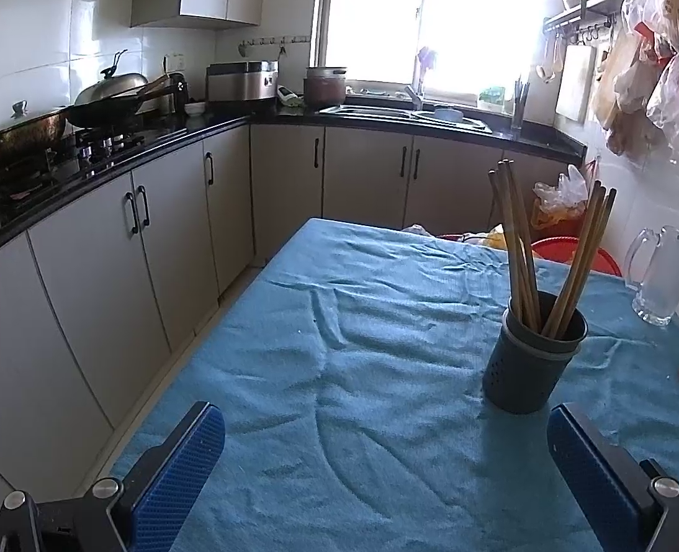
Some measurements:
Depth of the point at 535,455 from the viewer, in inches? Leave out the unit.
11.4
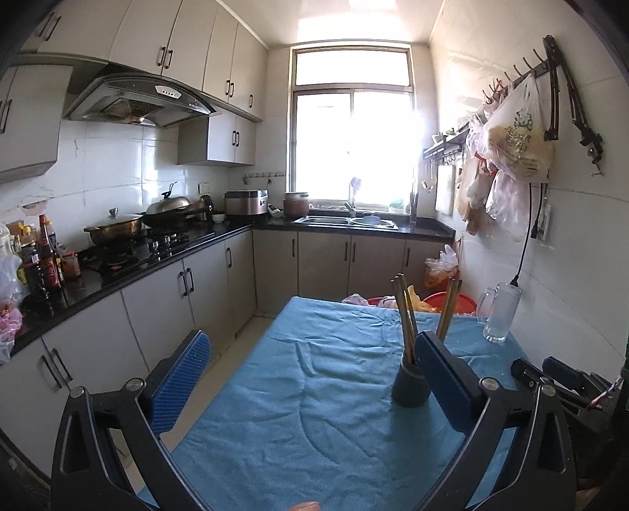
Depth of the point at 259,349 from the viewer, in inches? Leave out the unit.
20.1
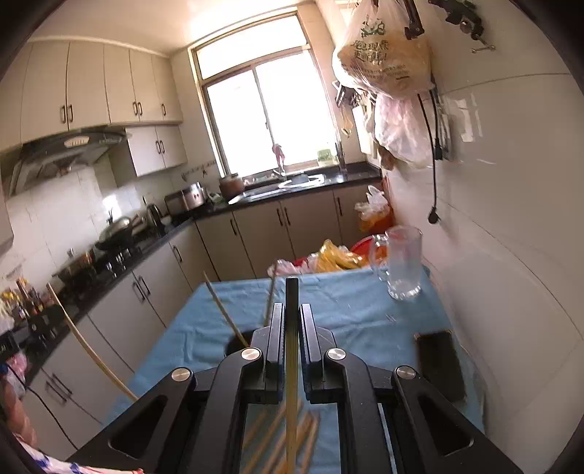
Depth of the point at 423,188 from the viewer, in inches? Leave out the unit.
25.8
